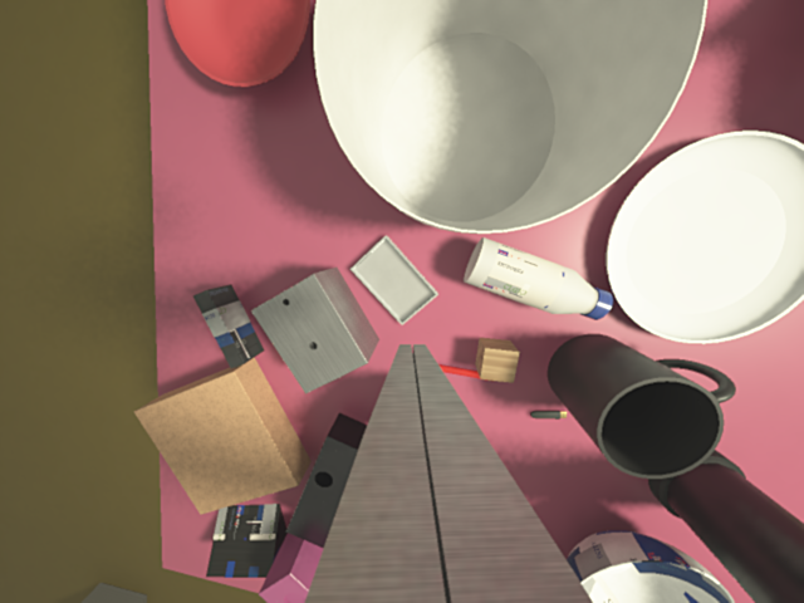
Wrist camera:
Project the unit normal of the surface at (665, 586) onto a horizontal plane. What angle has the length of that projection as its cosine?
~48°
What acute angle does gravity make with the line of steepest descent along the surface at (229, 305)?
~0°
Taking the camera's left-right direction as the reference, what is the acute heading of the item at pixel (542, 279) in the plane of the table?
~19°
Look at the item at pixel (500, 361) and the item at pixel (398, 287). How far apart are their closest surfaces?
~71 mm
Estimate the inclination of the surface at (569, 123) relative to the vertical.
~11°
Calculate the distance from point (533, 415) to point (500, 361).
~99 mm
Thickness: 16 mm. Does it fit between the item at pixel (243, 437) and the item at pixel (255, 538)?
Yes
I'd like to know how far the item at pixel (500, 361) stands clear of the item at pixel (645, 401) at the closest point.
~47 mm
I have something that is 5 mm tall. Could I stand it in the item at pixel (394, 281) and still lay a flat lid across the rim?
Yes
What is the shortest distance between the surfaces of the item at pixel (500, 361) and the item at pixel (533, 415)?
~63 mm
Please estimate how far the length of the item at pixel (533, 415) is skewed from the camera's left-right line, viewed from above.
~4°
